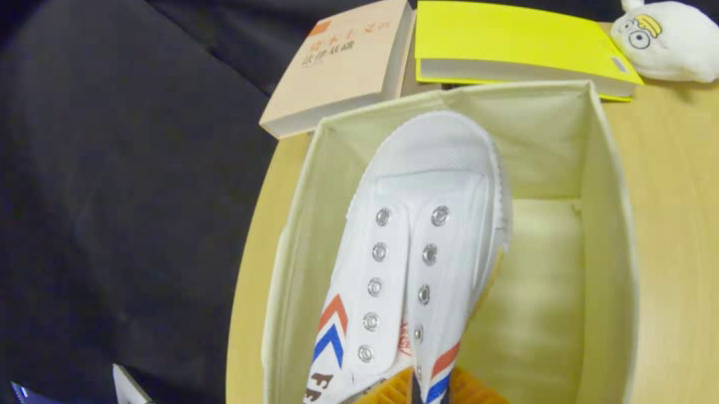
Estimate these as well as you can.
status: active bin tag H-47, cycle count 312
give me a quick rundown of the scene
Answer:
A white lace-less sneaker is held over an open cream fabric bin on a light wood surface. Two books, one tan and one bright yellow, lie behind the bin, with a small white plush-looking item at the top right. The area to the left is black fabric.
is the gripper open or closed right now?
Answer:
Can't tell, jaws mostly hidden
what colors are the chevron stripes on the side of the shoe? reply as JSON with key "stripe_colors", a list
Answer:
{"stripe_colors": ["red", "blue"]}
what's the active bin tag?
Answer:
H-47
I'd like the distance from the camera to the white canvas shoe located at (x=412, y=239). Roughly is fine. Use a full sentence.
Answer:
The camera sees the white canvas shoe located at (x=412, y=239) at a depth of 13 centimeters.
